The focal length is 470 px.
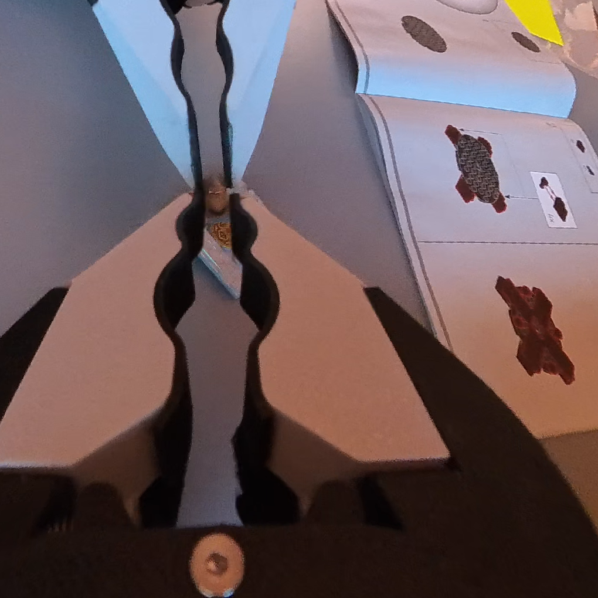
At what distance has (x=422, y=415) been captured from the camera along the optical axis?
0.077m

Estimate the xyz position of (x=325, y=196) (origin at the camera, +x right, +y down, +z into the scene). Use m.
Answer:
(0.011, -0.055, 0.241)

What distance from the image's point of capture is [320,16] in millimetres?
291

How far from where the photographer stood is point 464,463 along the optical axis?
0.072 meters

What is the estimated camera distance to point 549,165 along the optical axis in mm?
322

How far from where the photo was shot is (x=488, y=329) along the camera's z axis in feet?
0.833

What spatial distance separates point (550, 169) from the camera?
32.1 centimetres

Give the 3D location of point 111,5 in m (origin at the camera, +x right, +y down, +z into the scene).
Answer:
(-0.057, -0.090, 0.125)

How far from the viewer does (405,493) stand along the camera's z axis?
2.66 inches

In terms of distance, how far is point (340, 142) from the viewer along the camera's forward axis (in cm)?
25.8

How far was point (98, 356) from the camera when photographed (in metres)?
0.077

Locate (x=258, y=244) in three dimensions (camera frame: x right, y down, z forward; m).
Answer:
(-0.010, -0.013, 0.107)
